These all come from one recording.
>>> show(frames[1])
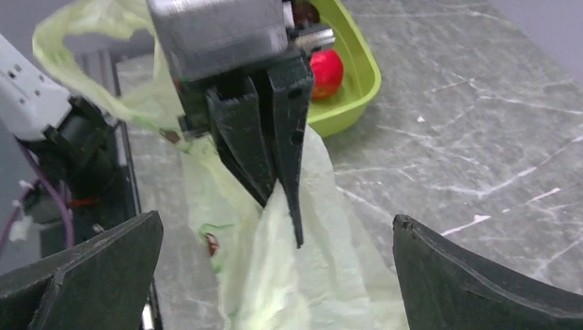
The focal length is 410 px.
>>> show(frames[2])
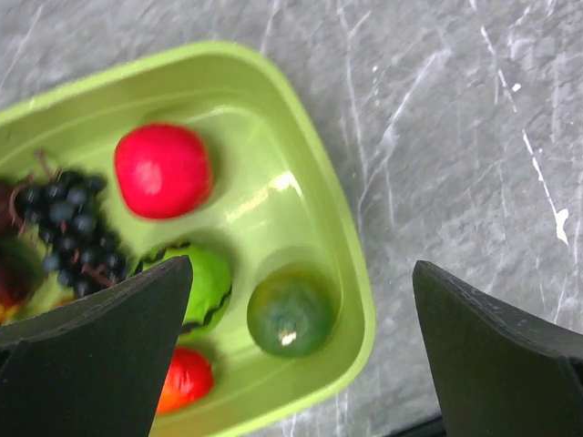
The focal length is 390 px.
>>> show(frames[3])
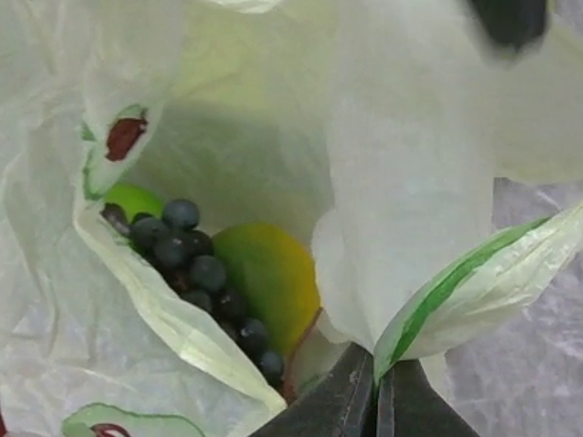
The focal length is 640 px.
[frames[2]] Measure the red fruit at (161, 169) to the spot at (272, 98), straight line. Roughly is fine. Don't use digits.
Four inches.
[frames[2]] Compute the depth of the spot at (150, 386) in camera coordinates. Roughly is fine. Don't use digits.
Five inches.
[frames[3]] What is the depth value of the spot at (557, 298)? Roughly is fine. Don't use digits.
Sixteen inches.
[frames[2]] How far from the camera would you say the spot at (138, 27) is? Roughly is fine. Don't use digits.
Fourteen inches.
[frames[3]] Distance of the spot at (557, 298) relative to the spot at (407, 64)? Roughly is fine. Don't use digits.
Twelve inches.
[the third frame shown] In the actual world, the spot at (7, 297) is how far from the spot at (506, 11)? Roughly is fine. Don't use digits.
Eight inches.
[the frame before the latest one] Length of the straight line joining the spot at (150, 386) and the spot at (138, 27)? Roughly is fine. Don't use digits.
Thirteen inches.
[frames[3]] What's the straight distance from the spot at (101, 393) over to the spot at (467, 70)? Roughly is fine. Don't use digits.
Six inches.
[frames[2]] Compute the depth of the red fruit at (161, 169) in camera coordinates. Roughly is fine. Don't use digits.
Eleven inches.
